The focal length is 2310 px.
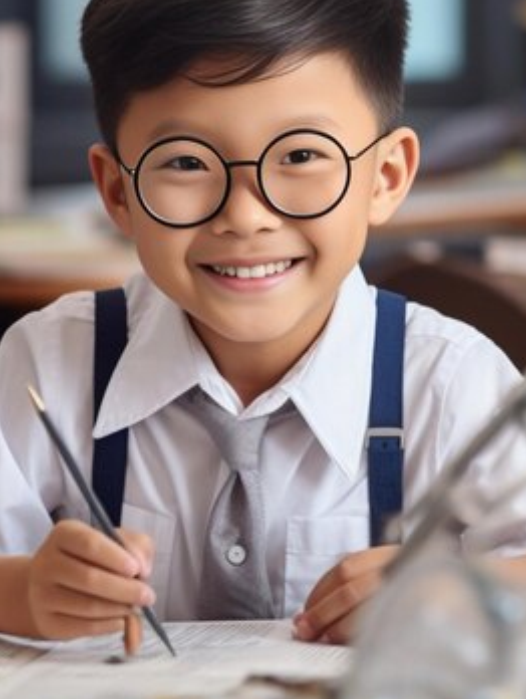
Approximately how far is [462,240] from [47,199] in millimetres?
1586

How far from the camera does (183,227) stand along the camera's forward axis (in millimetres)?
1413

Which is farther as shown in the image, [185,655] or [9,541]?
[9,541]

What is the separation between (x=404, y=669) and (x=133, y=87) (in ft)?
2.20

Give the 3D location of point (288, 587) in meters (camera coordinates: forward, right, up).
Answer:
(1.52, 0.02, -0.16)

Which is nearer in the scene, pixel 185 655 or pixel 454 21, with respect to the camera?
pixel 185 655

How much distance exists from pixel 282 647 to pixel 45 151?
5825mm

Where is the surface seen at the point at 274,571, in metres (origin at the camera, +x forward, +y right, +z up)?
(1.53, 0.01, -0.15)

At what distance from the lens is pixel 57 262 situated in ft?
11.9

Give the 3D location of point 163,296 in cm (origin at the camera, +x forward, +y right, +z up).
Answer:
(158, -7, 4)

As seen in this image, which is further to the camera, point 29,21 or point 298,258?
point 29,21

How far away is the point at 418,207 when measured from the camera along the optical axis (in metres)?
4.09

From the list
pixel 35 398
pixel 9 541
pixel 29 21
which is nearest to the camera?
pixel 35 398

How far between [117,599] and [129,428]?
31 cm

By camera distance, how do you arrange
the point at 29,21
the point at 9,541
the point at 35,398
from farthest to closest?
the point at 29,21 → the point at 9,541 → the point at 35,398

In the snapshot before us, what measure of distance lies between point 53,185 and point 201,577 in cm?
554

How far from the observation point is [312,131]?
140cm

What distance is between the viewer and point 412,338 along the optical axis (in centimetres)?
157

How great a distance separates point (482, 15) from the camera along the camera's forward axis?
7.65m

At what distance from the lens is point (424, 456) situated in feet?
5.07

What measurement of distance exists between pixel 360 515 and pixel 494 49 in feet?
20.5

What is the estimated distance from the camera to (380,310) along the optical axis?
5.17 ft

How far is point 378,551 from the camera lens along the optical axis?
132 centimetres
